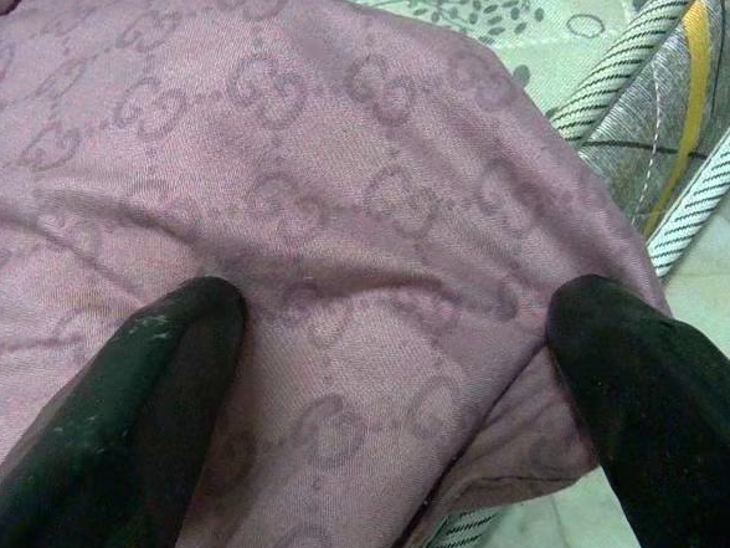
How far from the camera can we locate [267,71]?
0.334ft

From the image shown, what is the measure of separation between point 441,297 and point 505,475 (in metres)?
0.037

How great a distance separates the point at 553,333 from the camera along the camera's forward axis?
96 mm

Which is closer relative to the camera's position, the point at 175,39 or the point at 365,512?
the point at 365,512

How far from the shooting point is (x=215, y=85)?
10.2 cm

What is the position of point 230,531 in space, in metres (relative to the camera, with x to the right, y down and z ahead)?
(-0.024, 0.045, 0.088)

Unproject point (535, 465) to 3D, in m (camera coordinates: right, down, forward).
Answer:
(0.033, 0.037, 0.097)

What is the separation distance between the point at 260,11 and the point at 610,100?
0.100 metres

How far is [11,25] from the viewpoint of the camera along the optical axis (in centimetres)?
13.9

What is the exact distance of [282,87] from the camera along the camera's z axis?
101mm

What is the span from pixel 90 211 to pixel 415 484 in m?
0.082

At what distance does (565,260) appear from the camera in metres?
0.100

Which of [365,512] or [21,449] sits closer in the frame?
[21,449]

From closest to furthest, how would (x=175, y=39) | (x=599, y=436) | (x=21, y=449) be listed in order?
(x=21, y=449) < (x=599, y=436) < (x=175, y=39)

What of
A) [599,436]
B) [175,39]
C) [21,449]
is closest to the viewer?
[21,449]

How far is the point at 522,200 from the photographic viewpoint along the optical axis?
0.101m

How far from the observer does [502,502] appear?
0.102 m

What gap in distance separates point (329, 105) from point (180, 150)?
1.22 inches

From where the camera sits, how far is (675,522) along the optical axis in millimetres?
64

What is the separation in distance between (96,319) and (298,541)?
0.055 metres

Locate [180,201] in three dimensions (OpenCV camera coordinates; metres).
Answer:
(-0.035, -0.014, 0.097)

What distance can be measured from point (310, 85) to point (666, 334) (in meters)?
0.077

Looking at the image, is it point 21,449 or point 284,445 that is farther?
point 284,445
